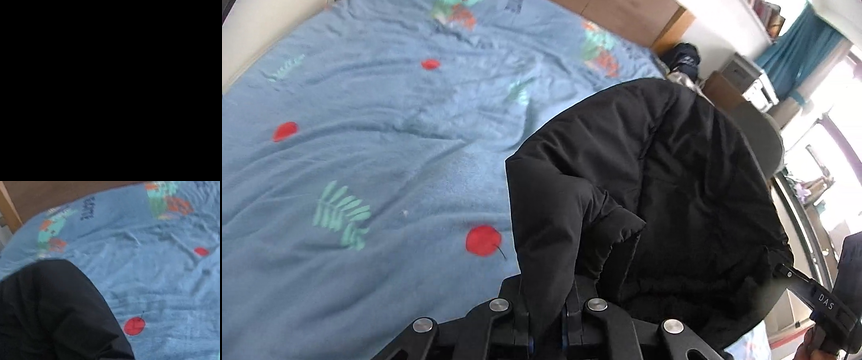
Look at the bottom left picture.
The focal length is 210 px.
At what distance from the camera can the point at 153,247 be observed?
61.3cm

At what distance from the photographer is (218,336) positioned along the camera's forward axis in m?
0.290

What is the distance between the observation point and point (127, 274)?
0.531 metres

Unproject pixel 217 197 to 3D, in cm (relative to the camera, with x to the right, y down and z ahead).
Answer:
(42.9, -32.9, 75.2)

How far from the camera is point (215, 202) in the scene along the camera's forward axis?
0.742 m

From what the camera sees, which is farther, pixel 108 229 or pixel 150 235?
pixel 108 229

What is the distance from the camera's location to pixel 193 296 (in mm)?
387

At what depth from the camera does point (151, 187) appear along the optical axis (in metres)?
0.925

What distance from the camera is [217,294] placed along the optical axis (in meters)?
0.371

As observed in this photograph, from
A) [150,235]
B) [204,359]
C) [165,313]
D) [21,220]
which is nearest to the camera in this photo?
[204,359]

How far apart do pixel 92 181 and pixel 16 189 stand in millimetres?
521

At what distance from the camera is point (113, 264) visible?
603 millimetres

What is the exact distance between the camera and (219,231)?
1.936 ft

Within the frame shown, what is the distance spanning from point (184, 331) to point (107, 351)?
252mm

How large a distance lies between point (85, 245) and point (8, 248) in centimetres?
54.0

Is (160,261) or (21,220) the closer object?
(160,261)

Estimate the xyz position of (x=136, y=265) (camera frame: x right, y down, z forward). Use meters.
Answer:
(0.068, -0.014, 0.552)

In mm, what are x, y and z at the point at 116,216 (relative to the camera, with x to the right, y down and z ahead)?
(27, -239, 891)

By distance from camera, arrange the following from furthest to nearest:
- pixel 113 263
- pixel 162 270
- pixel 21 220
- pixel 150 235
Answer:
pixel 21 220
pixel 150 235
pixel 113 263
pixel 162 270

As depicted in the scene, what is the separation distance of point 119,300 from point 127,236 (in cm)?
34.9

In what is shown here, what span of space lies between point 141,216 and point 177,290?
0.492 m

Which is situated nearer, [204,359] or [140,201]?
[204,359]

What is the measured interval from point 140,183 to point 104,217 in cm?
30.6
